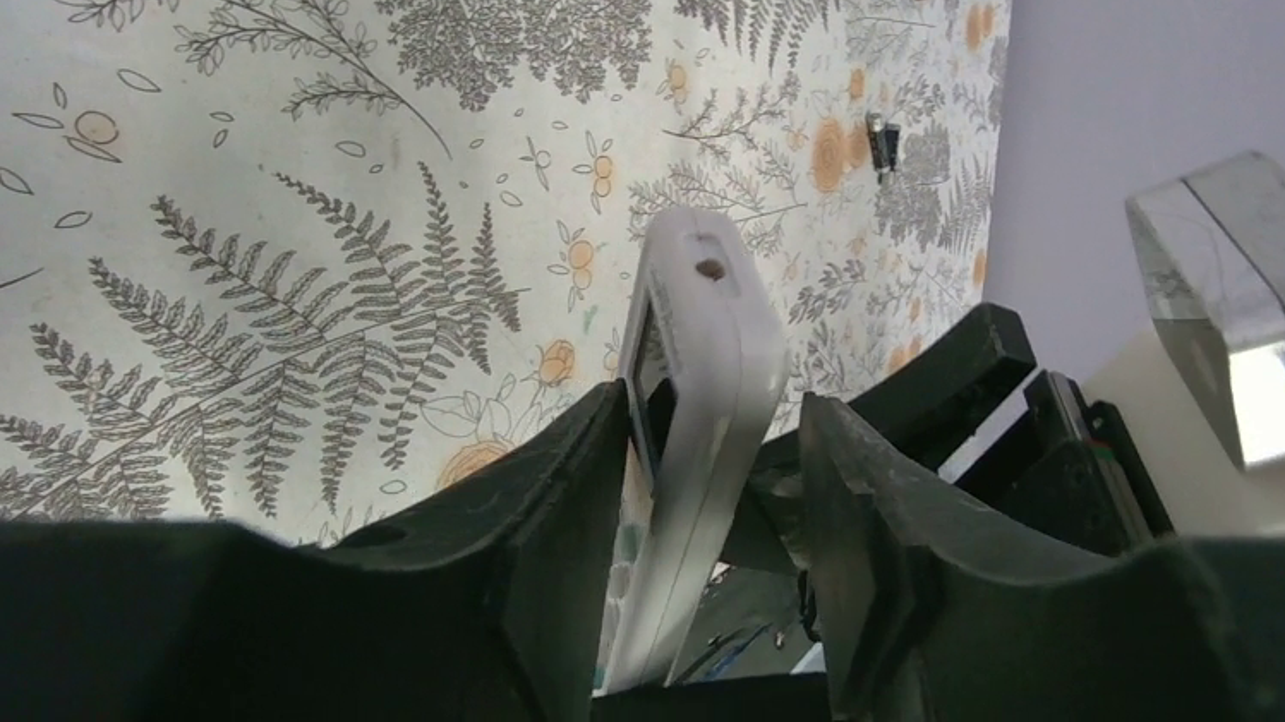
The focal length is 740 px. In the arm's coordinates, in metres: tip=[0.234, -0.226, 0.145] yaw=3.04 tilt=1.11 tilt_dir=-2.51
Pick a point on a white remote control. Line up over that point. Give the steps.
White remote control: at (704, 328)
Where the gripper would land: (354, 324)
Offset right in the image ≈ -0.028 m (as if seen from straight overhead; perspective puts the point's pixel right of the landing spot)
Offset up in the image ≈ 0.024 m
Image right, in the arm's axes = (cos(yaw), sin(yaw)) = (cos(3.04), sin(3.04)) = (-0.995, 0.101)
Image up, in the arm's axes = (-sin(yaw), cos(yaw)) = (-0.101, -0.995)
Move = offset right × image right + offset up × image up = -0.028 × (-0.995, 0.101) + 0.024 × (-0.101, -0.995) = (0.025, -0.027) m
Target = tip + move = (0.234, -0.226) + (0.025, -0.027) = (0.259, -0.253) m
Length of the move = √(0.025² + (-0.027)²) = 0.037 m
Lined up to begin with (within 0.02 m)? 0.037 ≥ 0.02, so no
